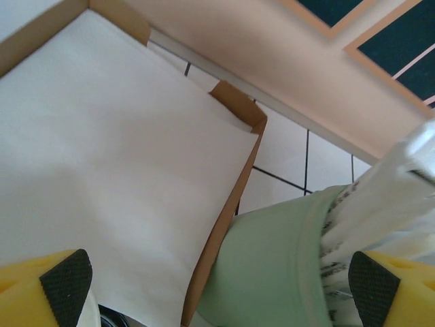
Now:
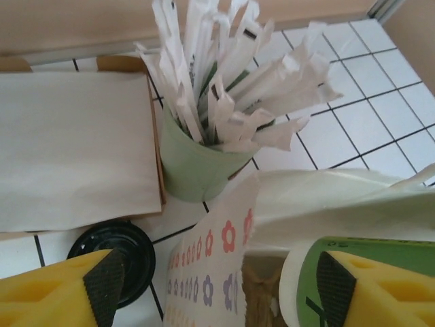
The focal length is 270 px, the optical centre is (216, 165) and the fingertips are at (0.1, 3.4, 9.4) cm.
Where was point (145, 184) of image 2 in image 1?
[174, 271]
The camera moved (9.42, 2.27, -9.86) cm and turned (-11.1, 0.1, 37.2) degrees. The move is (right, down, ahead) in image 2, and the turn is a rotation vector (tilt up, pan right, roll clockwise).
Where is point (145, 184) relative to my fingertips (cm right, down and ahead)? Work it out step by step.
Match in image 1: (174, 271)
Lens distortion: small
With the camera's turn undone = (174, 271) rotated by (11.1, -0.1, -37.2) degrees = (229, 221)
Parallax in x = 229 - 145 = 84 px
Pixels from centre = 229 - 216 = 13 px
Depth = (focal length * move right - pixels from centre * move ahead) / parallax = (270 * 9.42 - 13 * (-9.86)) / 84 = (2543.4 - (-128.18)) / 84 = 2671.58 / 84 = 31.8 cm
Right of the camera: about -8.4 cm
Down from the camera: about 2.4 cm
From the fingertips = (right, down, depth) - fingertips = (-8.4, 2.4, 31.8) - (0.1, 3.4, 9.4) = (-8.5, -1.0, 22.4) cm
Between the fingers? no
